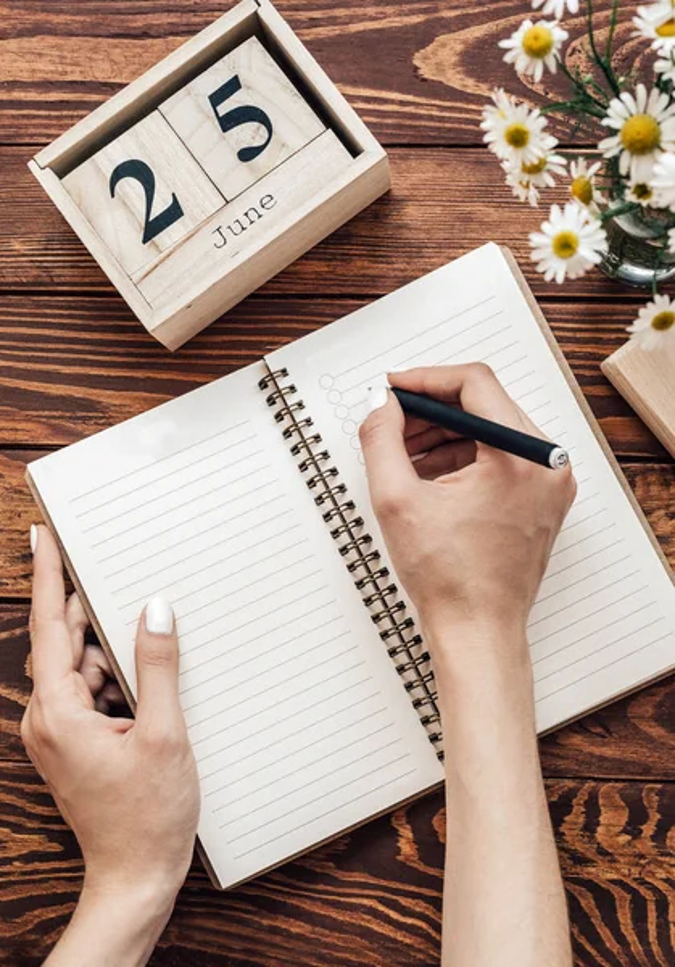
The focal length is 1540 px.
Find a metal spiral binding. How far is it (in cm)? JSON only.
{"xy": [358, 550], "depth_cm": 69.5}
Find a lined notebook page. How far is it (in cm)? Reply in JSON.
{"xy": [244, 619], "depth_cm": 69.8}
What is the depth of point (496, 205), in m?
0.714
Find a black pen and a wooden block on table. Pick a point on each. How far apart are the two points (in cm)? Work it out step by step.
Black pen: at (482, 429), depth ~ 63.6 cm
Wooden block on table: at (242, 224), depth ~ 67.1 cm
Gap in the image plane ~ 13.6 cm
Depth gap = 67.1 - 63.6 = 3.5 cm
Straight-line distance = sqrt(gap in the image plane**2 + depth gap**2) = sqrt(13.6**2 + 3.5**2) = 14.0 cm
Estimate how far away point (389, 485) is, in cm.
65.1
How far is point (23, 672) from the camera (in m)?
0.717
